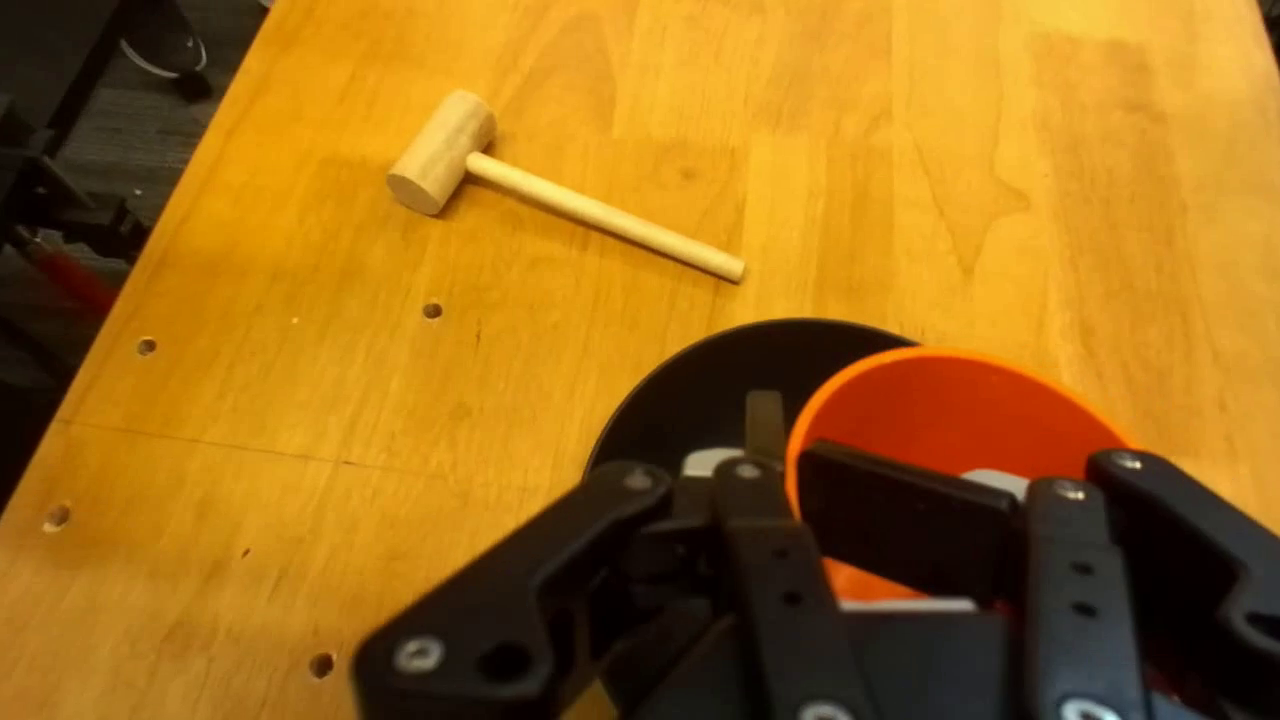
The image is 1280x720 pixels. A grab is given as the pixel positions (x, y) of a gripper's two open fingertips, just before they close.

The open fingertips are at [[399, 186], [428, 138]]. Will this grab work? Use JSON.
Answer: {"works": false, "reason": "finger_hits_object"}

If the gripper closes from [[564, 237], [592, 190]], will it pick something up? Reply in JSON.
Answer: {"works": true}

